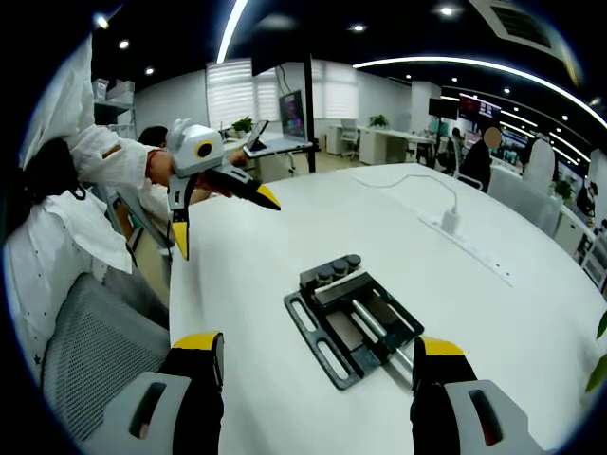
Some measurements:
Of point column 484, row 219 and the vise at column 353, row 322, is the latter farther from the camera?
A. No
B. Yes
A
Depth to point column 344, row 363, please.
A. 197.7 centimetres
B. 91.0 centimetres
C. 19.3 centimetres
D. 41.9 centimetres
C
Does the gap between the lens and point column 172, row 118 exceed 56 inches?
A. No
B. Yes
B
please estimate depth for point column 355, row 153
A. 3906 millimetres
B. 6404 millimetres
A
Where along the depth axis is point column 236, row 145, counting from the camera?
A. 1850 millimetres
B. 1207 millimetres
A
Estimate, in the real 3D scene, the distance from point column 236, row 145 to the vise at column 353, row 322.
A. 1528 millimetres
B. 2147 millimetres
B
